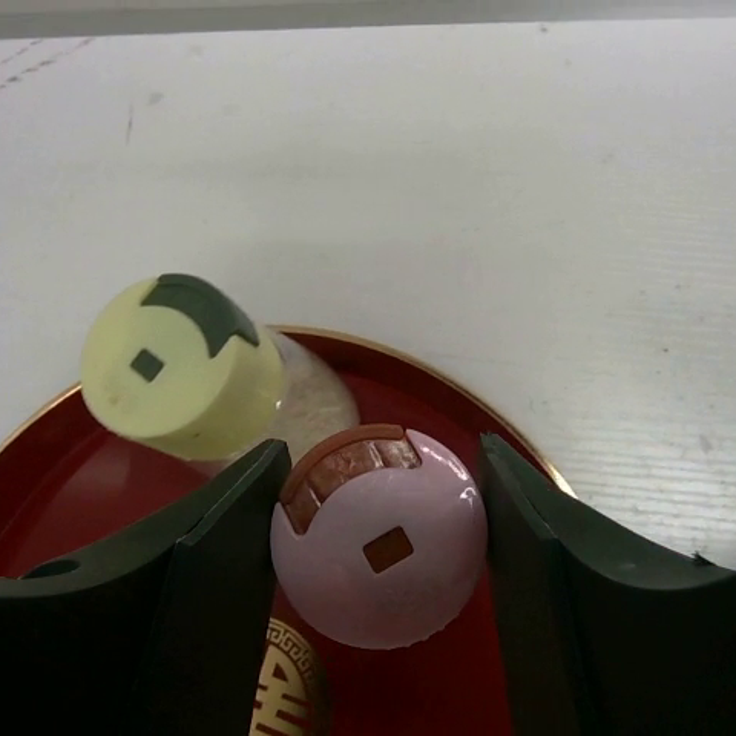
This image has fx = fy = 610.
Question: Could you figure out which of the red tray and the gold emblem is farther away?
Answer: The red tray.

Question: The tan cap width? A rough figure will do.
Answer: Just about 6 cm.

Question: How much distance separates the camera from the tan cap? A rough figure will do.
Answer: It's about 16 cm away.

